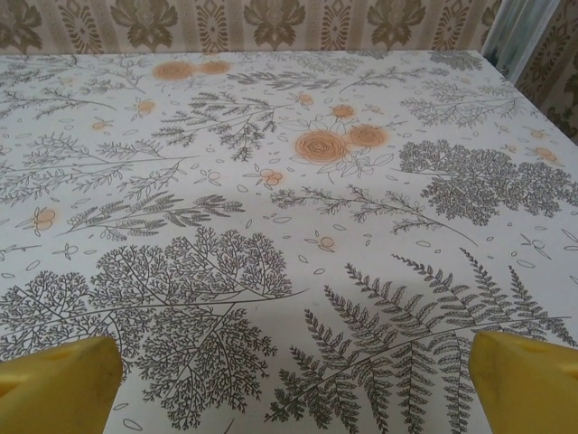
1. What's the camera depth reading for the spot at x=488, y=306? Reply in plain English.
Roughly 0.189 metres from the viewpoint.
2. I'm trying to figure out if the spot at x=442, y=20 or the spot at x=470, y=312 is closer to the camera. Which? Reply in plain English.
The spot at x=470, y=312 is closer to the camera.
3. So how far away from us is the spot at x=202, y=50 in this picture? Reply in plain English.
Its depth is about 0.416 metres.
4. How far off is the spot at x=403, y=144 from whoever took this picture? Reply in plain English.
I'd say 0.282 metres.
5. What's the distance from my viewpoint to the spot at x=314, y=89? Reply in plain English.
0.334 metres or so.
6. Is the spot at x=356, y=81 more distant from the camera than 0.58 metres? Yes or no?
no
